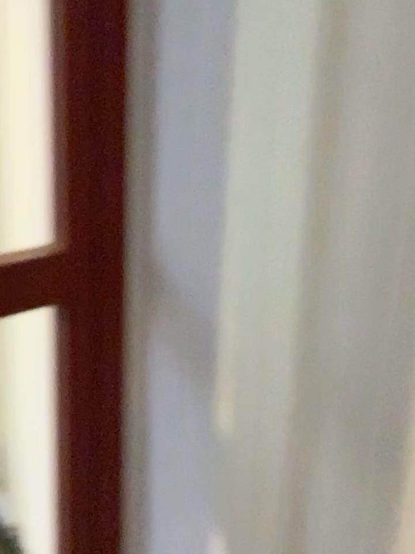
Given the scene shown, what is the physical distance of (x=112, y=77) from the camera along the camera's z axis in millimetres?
1532

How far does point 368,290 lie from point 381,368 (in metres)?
0.12

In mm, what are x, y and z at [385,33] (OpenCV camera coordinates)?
(255, -348, 1362)

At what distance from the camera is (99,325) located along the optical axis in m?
1.67

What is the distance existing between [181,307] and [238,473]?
334 mm

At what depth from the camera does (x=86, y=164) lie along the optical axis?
1561mm

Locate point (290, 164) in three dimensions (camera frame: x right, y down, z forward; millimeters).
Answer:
(132, -180, 1514)

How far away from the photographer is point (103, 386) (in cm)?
172

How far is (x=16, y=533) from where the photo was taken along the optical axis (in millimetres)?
2506

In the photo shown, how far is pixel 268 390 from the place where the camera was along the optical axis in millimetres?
1648

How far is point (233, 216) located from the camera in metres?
1.49

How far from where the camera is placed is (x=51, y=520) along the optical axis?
1.75 m

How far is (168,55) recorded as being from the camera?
4.79ft

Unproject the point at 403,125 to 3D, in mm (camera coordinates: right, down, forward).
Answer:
(282, -219, 1374)
